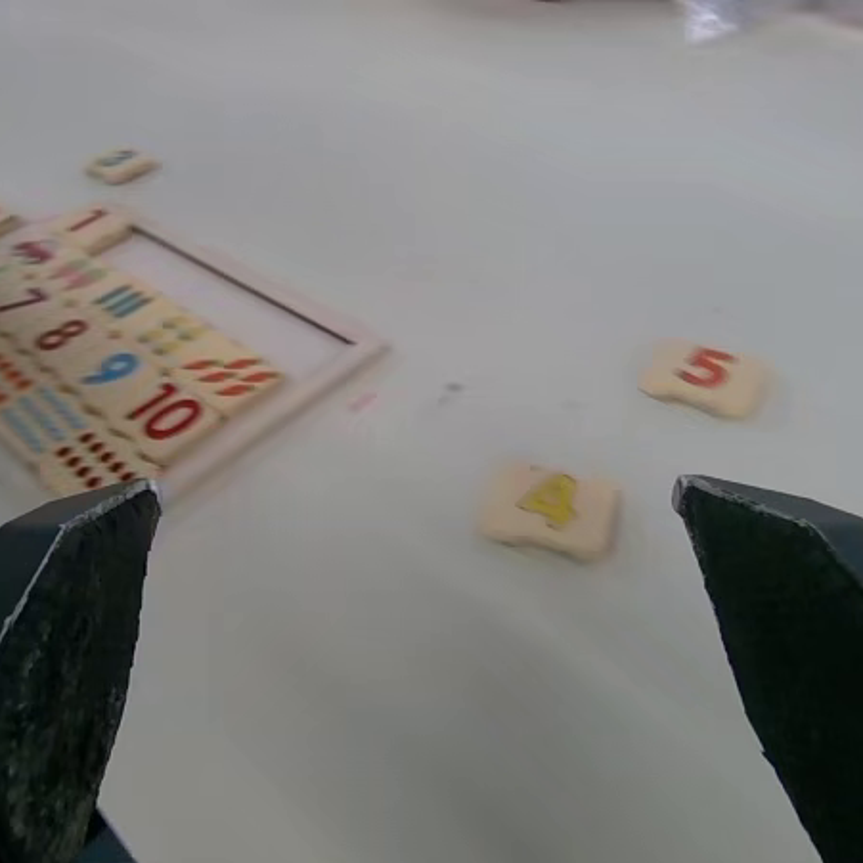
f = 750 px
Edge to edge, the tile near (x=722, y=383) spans 4 centimetres.
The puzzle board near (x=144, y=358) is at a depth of 28 centimetres.
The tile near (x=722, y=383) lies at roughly 24 centimetres from the camera.
